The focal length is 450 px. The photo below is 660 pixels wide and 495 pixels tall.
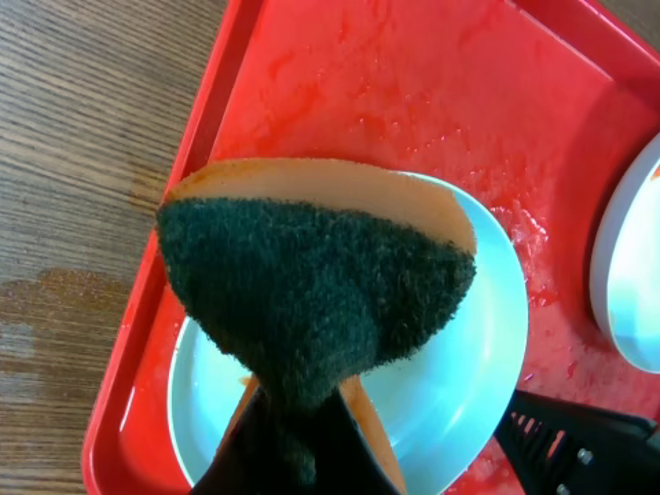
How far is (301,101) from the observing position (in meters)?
0.188

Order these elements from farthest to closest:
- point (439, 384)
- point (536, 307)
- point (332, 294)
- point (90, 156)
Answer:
point (536, 307) → point (439, 384) → point (90, 156) → point (332, 294)

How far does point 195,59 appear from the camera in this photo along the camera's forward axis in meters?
0.169

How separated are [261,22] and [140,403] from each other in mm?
166

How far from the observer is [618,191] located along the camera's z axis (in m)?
0.270

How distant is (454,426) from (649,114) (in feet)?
0.714

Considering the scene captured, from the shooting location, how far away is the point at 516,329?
243mm

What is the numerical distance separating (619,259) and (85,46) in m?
0.309

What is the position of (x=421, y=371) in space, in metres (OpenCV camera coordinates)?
(0.049, 0.068, 0.247)

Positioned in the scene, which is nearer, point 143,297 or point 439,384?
point 143,297

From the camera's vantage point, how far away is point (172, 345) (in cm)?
18.7

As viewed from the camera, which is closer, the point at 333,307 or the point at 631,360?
the point at 333,307

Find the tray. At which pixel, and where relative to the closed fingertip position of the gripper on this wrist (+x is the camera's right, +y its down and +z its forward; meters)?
[410,83], offset (0.044, -0.109, 0.113)

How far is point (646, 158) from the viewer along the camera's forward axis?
0.264 metres

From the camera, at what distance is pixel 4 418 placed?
16.6 cm

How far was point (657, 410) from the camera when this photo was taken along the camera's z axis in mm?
356

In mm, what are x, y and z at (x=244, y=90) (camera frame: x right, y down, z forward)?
(-35, -63, 177)
